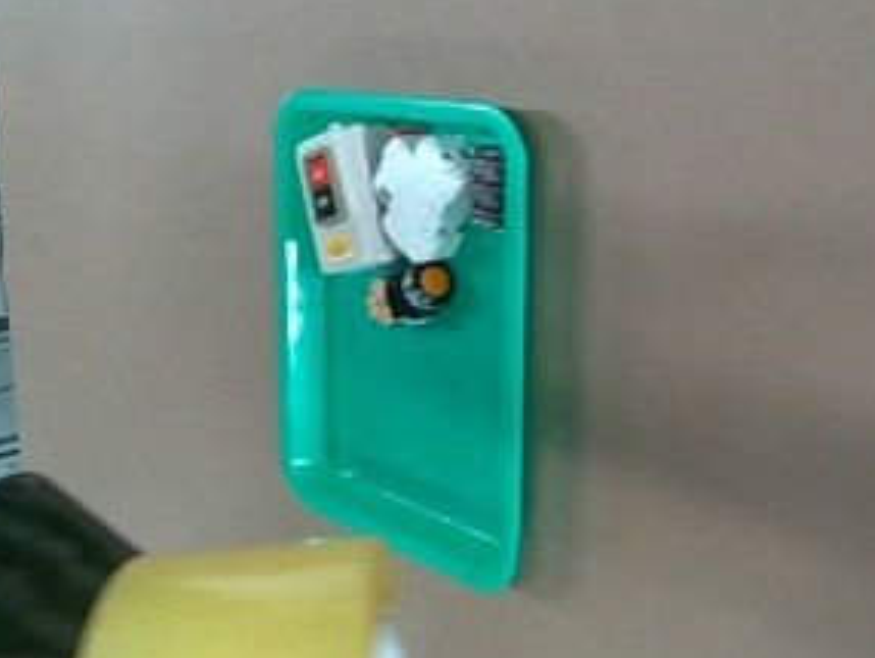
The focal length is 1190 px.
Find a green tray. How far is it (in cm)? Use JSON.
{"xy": [402, 417], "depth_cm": 89.0}
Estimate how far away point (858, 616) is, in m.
0.645
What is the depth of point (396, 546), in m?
0.886
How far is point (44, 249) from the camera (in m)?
1.312
